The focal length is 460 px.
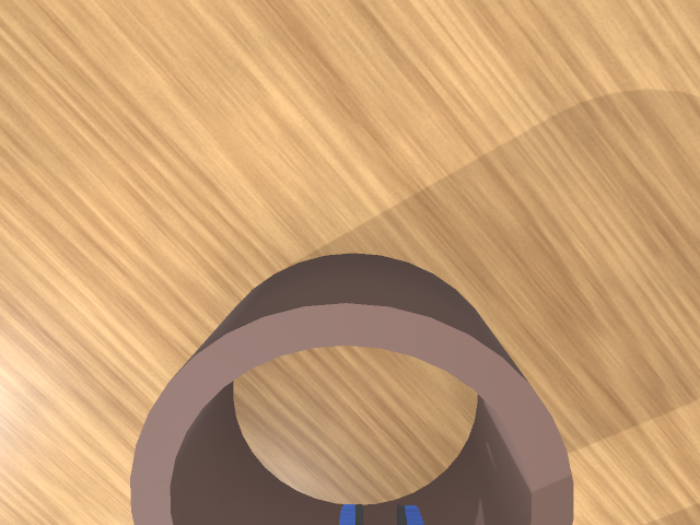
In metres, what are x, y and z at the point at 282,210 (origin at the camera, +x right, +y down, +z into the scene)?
(-0.019, -0.015, 0.133)

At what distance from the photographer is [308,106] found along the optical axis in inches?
4.97

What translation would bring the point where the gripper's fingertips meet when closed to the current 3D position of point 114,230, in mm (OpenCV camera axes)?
(-77, -77, 9)

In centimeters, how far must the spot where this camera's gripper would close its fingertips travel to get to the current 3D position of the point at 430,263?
6.9

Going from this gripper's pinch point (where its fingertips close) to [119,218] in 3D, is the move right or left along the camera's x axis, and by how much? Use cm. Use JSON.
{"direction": "left", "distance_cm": 7.5}

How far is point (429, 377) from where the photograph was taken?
14.2 centimetres

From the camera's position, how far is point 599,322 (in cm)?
13.7

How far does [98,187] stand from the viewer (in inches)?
5.23

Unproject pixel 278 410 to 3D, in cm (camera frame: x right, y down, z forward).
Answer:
(-2.3, 4.7, 14.6)

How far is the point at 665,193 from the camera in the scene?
128mm

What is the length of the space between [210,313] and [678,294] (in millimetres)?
137

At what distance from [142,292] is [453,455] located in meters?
0.109

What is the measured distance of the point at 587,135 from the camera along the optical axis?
0.125m

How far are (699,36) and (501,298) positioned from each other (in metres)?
0.084

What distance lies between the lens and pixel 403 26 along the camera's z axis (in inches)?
4.77

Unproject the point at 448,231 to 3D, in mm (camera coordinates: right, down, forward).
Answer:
(28, -9, 132)

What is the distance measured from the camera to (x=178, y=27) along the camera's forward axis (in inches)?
4.84

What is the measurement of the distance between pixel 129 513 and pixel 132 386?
1.85 inches

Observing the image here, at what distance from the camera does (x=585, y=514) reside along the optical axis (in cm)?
15.1

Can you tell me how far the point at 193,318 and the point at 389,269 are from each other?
0.208 feet

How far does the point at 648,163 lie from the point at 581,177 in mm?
18
